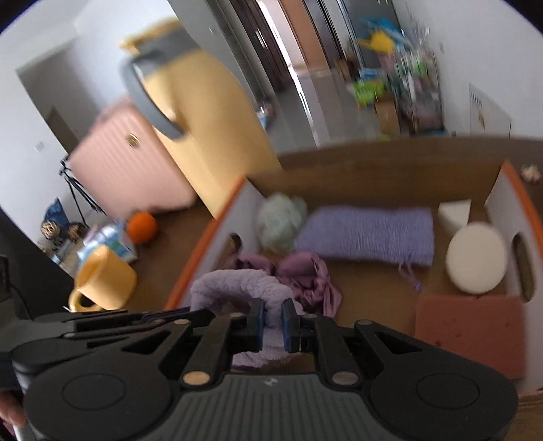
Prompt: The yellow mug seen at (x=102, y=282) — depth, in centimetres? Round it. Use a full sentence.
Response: Looking through the camera, the yellow mug seen at (x=102, y=282) is about 33 centimetres away.

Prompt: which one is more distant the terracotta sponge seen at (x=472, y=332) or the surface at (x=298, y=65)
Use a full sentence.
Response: Of the terracotta sponge seen at (x=472, y=332) and the surface at (x=298, y=65), the camera is farther from the surface at (x=298, y=65).

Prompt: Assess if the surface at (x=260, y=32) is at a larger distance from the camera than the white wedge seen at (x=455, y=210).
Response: yes

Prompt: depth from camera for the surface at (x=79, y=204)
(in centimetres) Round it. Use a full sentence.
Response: From the lens, the surface at (x=79, y=204) is about 206 centimetres away.

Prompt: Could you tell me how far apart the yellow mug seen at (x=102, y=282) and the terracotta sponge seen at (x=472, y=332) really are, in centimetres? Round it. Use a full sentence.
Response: A string stretched from the yellow mug seen at (x=102, y=282) to the terracotta sponge seen at (x=472, y=332) would measure 46 centimetres.

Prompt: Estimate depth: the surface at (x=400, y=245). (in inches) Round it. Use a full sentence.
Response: The distance from the camera to the surface at (x=400, y=245) is 9 inches.

